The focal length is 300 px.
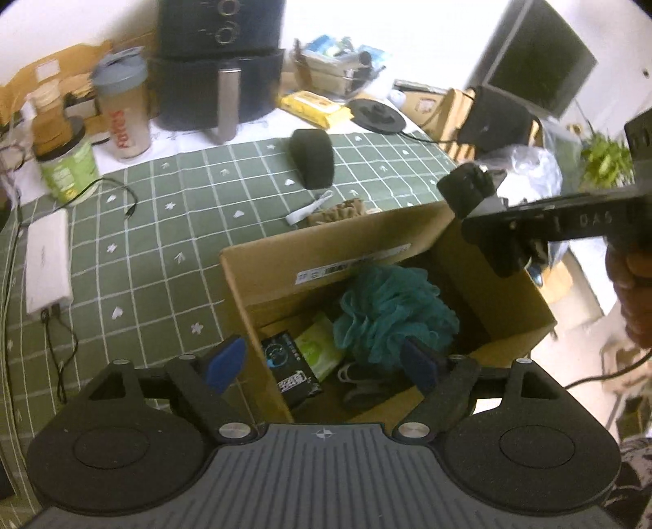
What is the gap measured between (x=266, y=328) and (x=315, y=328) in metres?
0.055

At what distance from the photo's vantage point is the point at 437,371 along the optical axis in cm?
10.0

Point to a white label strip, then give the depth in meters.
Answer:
[355,263], 0.281 meters

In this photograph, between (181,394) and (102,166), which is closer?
(181,394)

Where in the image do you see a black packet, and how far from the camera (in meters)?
(291, 372), 0.265 meters

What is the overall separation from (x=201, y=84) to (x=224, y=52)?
7.1 centimetres

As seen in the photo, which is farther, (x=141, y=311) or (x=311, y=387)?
(x=141, y=311)

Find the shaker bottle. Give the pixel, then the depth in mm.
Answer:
(122, 110), 332 mm

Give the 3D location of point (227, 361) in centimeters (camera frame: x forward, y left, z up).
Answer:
(11.7, 4.0, -3.7)

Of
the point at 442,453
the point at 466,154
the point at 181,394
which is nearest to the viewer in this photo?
the point at 442,453

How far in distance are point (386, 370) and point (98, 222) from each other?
43.8 cm

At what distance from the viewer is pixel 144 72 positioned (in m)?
0.314

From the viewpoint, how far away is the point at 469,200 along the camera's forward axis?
0.187 metres

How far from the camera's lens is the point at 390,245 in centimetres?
28.6

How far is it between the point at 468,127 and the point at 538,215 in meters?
0.706

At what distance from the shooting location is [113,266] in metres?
0.330

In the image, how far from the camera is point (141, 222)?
1.223ft

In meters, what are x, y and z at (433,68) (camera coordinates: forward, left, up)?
(0.950, -0.437, 0.806)

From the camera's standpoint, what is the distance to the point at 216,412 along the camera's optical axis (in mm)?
67

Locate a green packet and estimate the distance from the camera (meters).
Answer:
[320,350], 0.311 meters

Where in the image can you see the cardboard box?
(261, 293)

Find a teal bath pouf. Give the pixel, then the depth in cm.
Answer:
[391,309], 26.0 cm

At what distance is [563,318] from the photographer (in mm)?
1307
